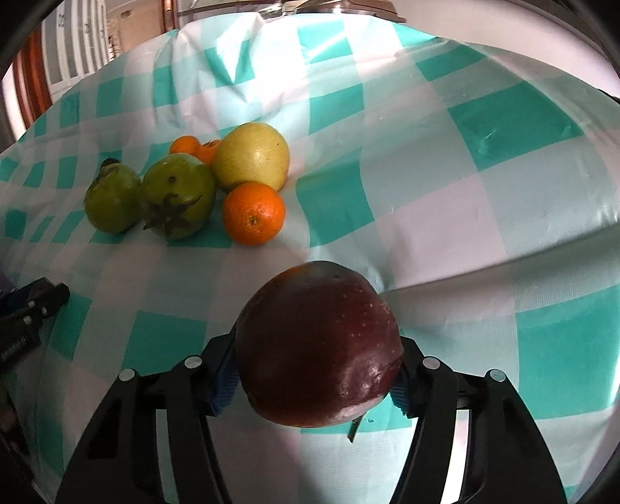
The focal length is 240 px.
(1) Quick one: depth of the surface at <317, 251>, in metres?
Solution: 0.151 metres
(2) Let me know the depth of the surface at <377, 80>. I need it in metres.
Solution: 0.166 metres
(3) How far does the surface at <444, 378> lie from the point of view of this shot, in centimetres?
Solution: 6.5 centimetres
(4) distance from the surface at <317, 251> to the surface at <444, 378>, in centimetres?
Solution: 10.6 centimetres
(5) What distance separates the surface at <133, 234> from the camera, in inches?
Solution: 6.7 inches
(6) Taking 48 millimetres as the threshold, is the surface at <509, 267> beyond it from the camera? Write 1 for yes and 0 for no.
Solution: 1
